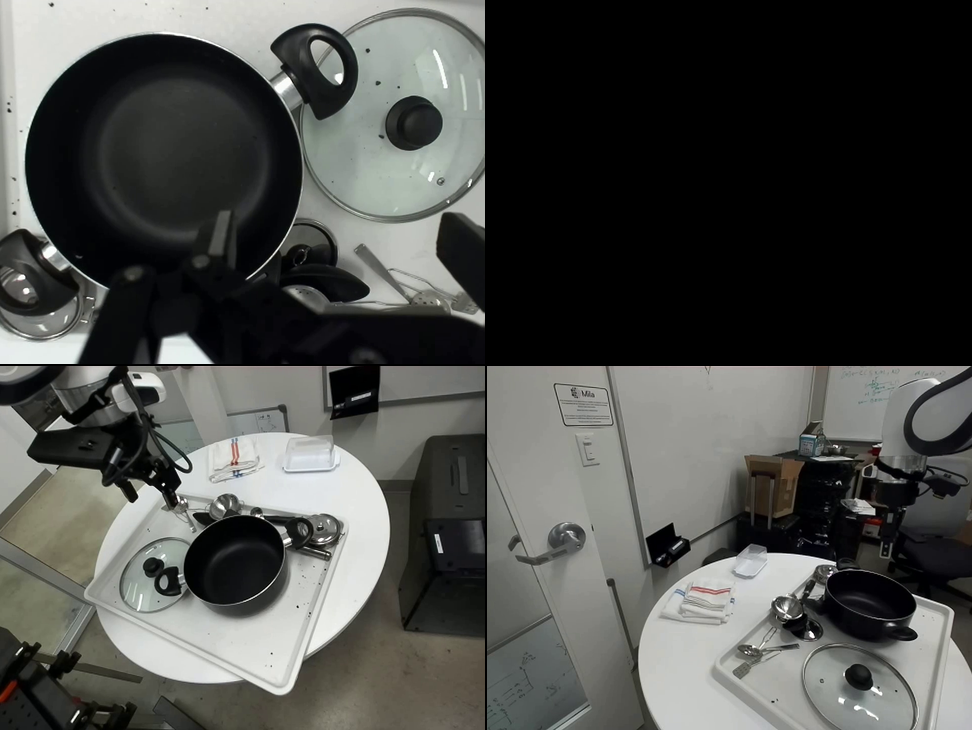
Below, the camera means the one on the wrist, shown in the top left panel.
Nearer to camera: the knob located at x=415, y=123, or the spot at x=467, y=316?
knob located at x=415, y=123
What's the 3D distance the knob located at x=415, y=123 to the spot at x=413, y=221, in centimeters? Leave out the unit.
14.3
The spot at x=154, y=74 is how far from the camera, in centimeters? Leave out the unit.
41.5
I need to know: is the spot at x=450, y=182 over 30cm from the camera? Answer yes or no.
Yes
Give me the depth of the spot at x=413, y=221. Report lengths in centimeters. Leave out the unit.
47.1
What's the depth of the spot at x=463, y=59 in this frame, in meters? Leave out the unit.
0.428
